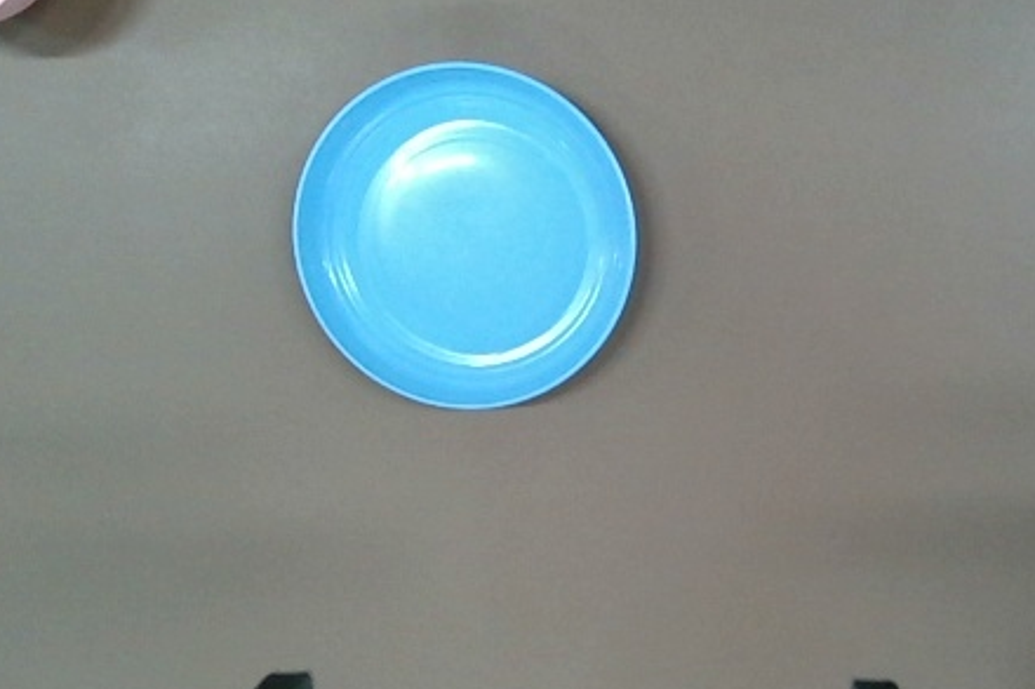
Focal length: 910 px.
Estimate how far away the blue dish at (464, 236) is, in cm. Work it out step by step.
Real size ≈ 20.2 cm
Edges: (465, 64), (465, 410)
Size in the image = 410 − 64 = 346 px
Distance = focal length × real size / size in the image = 910 × 20.2 / 346 = 53.1 cm
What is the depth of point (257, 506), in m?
0.59
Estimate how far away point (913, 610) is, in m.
0.58
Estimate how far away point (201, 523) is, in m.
0.59
